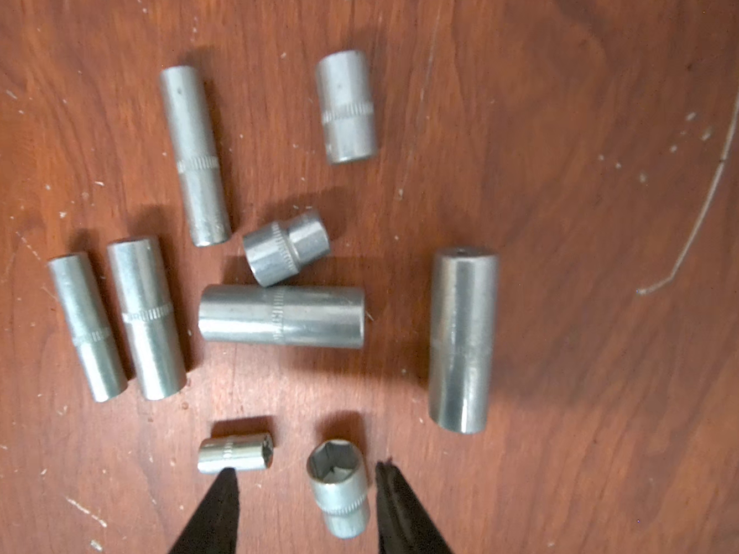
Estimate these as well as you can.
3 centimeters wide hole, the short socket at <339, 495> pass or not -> Yes
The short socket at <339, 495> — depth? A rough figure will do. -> 4 inches
